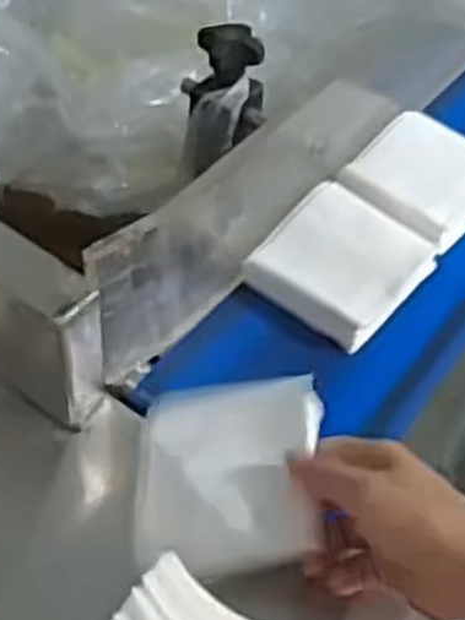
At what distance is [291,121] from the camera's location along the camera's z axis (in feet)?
1.944

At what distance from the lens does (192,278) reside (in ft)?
1.951

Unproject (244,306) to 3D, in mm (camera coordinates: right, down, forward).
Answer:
(8, -2, 628)

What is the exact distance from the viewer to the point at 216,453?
0.519 meters

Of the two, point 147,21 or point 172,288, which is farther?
point 147,21

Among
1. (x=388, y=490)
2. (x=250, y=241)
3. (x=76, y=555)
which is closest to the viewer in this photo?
(x=388, y=490)

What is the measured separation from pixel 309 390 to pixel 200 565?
0.367 ft

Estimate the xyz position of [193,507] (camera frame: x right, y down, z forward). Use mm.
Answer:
(-20, 100, 503)

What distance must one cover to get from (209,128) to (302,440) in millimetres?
247

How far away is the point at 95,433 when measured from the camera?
0.578 metres

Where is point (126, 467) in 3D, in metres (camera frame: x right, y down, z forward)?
(-0.061, 0.091, 0.578)

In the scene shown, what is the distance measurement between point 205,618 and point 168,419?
0.506 ft

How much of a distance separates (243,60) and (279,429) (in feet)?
0.849

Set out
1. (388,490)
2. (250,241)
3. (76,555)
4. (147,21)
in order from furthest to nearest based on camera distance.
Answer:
(147,21)
(250,241)
(76,555)
(388,490)

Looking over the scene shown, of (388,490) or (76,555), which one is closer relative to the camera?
(388,490)

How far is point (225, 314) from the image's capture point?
62.6cm

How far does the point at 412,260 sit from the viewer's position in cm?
63.2

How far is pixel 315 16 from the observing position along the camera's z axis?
990 millimetres

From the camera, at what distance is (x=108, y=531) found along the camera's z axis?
22.34 inches

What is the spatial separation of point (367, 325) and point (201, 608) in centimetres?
24.1

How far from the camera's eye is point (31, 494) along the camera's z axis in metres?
0.564
